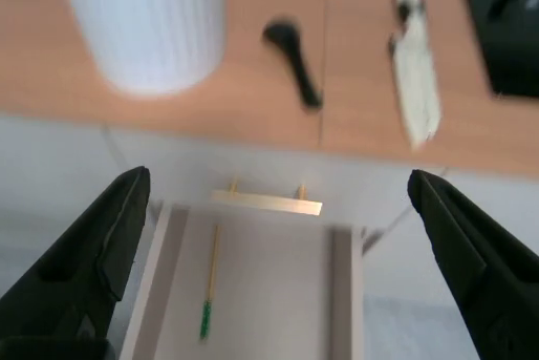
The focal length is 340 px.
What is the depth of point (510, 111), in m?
0.399
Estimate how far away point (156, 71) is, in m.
0.340
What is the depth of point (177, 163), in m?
0.414
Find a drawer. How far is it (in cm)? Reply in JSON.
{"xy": [286, 306], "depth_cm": 67.7}
